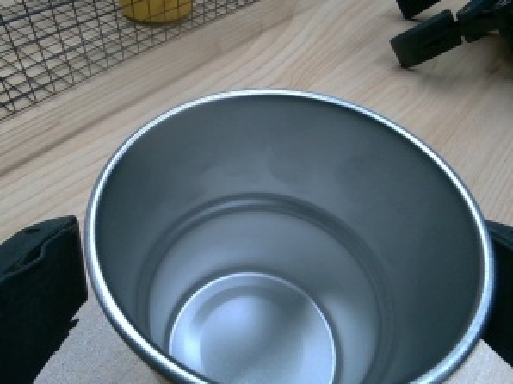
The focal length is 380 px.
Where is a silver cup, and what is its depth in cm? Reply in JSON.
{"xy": [288, 253], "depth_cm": 13.9}
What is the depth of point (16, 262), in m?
0.07
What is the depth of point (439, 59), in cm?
28.2
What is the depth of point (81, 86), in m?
0.24
